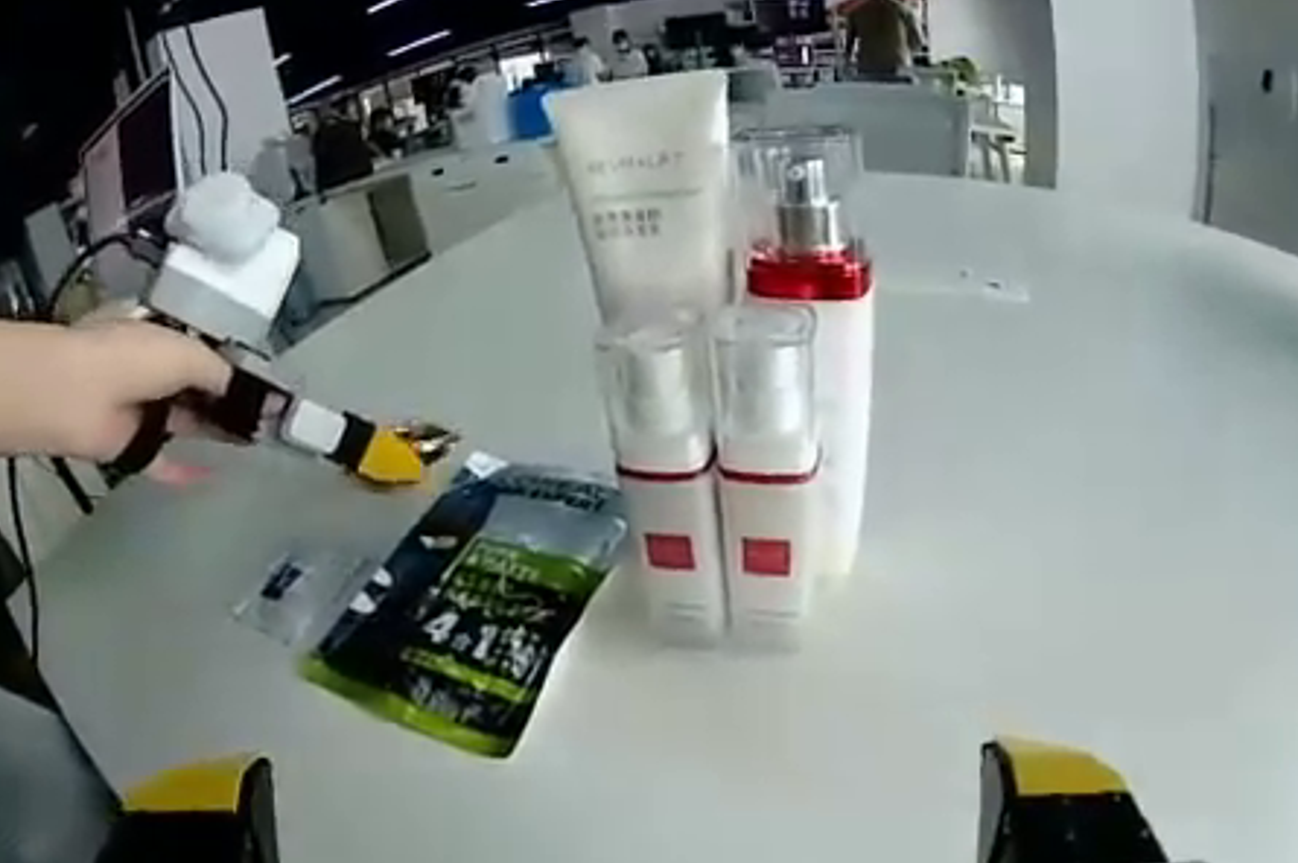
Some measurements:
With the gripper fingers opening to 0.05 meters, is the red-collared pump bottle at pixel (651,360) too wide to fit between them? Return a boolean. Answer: false
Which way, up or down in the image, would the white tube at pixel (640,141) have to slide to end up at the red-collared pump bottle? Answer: down
